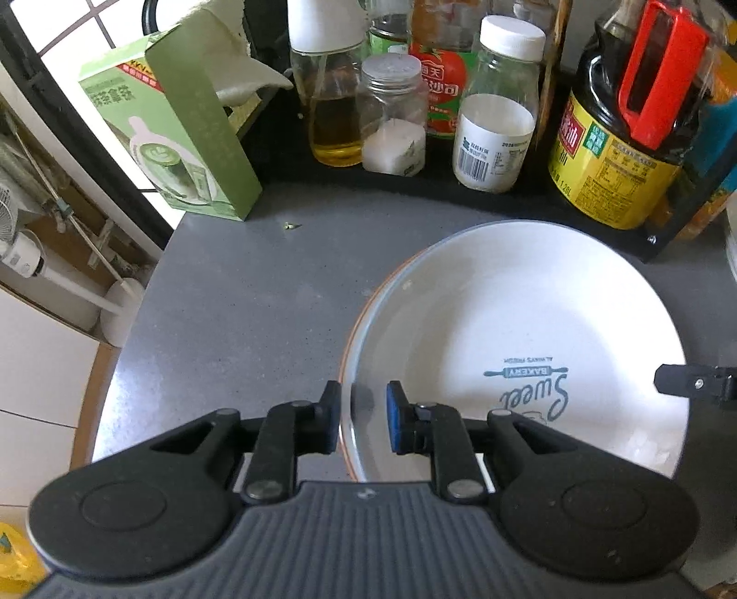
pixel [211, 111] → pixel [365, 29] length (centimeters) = 12.1
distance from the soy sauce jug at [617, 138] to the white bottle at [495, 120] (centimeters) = 8.7
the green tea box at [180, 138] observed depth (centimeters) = 18.7
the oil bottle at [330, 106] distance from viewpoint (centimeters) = 22.2
